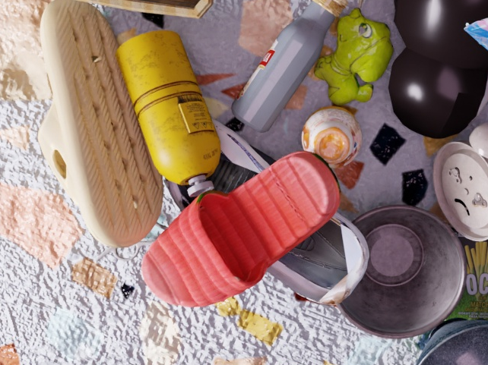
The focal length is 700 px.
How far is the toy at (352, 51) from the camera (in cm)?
74.3
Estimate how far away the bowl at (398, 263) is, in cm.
75.7
